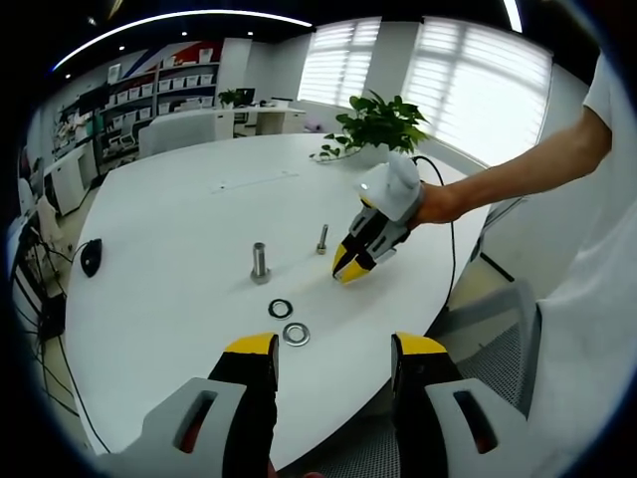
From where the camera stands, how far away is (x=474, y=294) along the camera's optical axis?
60.60 inches

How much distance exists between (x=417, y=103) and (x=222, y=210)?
113.23 inches

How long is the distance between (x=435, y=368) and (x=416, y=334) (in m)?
0.26

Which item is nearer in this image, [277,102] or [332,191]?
[332,191]

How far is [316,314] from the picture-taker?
0.959ft

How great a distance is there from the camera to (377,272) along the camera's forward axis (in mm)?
384

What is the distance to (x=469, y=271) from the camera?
1794 mm

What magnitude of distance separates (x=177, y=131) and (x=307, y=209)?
91.2cm

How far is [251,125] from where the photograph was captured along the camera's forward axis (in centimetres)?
383.3

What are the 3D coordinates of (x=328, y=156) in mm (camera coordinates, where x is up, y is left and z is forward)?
(404, -5, 918)

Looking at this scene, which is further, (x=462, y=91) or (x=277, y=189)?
(x=462, y=91)

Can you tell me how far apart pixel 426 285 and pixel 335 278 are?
0.613ft

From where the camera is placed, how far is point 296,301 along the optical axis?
0.30 m

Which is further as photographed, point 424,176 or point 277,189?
point 424,176

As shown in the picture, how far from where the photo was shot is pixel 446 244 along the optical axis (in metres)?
0.52

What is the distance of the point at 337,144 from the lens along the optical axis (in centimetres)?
115.5

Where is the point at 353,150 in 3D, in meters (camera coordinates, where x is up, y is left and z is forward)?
(0.440, -0.122, 0.923)

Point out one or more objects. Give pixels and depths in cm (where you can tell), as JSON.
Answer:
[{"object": "large bolt", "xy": [260, 263], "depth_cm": 29.5}, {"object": "curved ceiling light", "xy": [191, 13]}]
